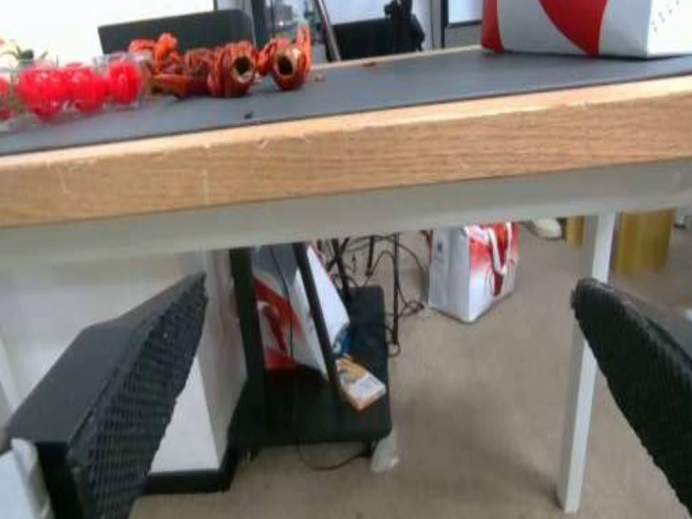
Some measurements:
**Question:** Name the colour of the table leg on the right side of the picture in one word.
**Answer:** White

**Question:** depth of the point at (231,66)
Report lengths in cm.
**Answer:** 33.1 cm

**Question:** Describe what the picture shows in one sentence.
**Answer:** A table with a dark top and a wooden edge holds red and orange-brown items and a red and white package, with bags and cables on the floor behind it and two black gripper fingers in the foreground.

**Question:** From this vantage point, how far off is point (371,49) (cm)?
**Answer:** 269.4 cm

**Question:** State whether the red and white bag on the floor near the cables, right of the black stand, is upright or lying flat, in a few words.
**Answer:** It is upright.

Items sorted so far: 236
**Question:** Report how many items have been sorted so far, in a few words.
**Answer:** 236 items

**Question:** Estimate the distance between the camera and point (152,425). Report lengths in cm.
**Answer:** 9.3 cm

